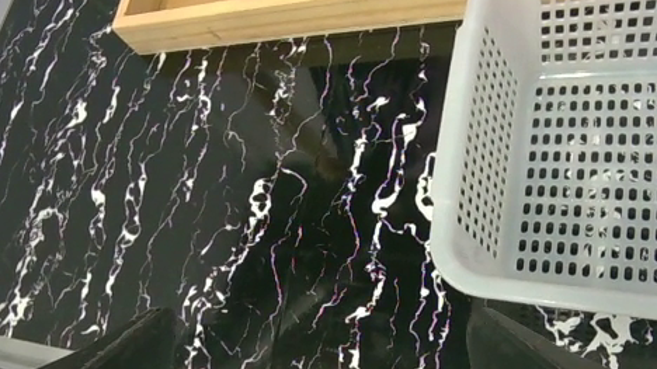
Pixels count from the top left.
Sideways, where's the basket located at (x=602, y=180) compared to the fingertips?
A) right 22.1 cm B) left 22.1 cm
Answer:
A
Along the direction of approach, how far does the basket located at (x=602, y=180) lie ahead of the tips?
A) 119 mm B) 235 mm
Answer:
B
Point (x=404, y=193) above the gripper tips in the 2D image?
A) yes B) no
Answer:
A
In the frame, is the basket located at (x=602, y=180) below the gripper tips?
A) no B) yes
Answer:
A
